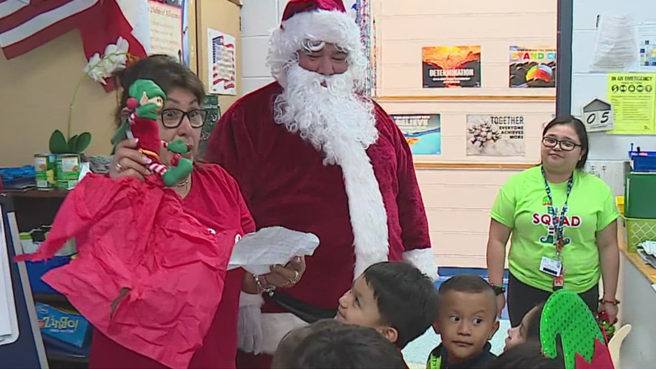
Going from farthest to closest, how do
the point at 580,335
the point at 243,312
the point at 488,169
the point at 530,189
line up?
1. the point at 488,169
2. the point at 530,189
3. the point at 243,312
4. the point at 580,335

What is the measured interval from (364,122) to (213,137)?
466 mm

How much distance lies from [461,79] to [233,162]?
337 cm

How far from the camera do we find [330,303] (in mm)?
1909

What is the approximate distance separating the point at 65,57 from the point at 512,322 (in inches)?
78.8

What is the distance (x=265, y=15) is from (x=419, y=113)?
6.53ft

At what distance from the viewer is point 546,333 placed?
1.11m

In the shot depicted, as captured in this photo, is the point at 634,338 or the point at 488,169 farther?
the point at 488,169

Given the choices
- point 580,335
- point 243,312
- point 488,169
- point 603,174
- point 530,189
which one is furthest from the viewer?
point 488,169

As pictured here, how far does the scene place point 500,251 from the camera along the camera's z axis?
2537 mm

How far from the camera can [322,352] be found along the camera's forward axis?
86 cm

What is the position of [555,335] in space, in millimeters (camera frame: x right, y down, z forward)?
(394, 261, 1135)

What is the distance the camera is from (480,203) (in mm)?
5004

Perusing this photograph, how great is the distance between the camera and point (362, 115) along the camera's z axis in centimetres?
205

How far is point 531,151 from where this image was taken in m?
4.93

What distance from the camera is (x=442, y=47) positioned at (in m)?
4.96

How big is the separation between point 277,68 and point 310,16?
20 cm

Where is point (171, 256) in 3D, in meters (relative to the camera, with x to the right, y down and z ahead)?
(-0.27, 0.13, 1.14)

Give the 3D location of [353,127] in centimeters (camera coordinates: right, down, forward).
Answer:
(8, -17, 199)

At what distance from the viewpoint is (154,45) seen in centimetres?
268

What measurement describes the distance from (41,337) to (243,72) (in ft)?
6.05

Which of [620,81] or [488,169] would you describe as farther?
[488,169]
